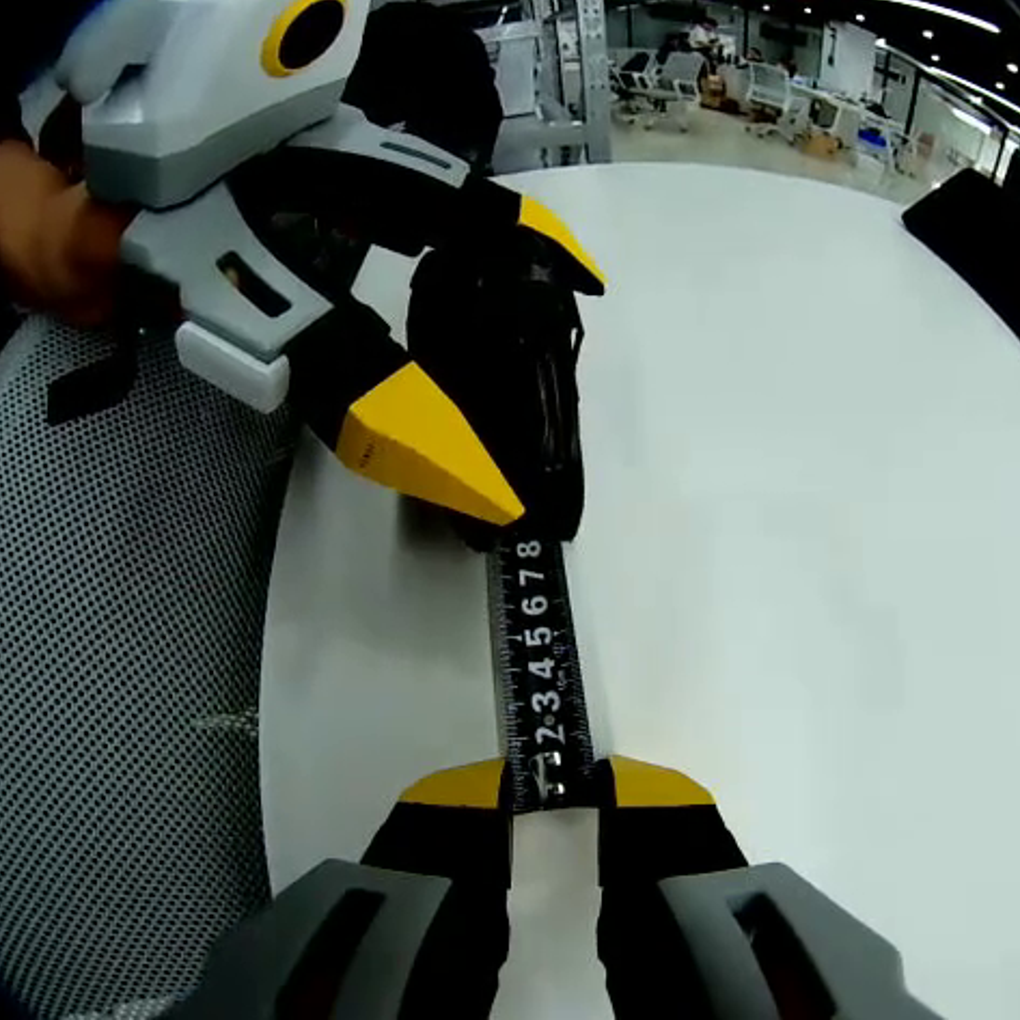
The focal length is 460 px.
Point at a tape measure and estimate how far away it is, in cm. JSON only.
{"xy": [548, 755], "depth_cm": 10.8}
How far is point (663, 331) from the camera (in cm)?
20.8
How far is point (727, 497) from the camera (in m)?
0.16
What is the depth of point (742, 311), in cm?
21.5
